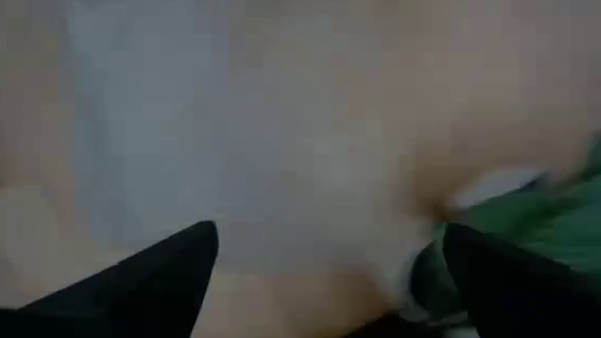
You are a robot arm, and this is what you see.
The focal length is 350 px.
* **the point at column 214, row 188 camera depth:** 30.8 cm
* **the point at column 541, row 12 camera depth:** 38.3 cm
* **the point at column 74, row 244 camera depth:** 28.3 cm
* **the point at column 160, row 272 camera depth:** 7.1 cm
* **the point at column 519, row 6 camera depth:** 37.7 cm
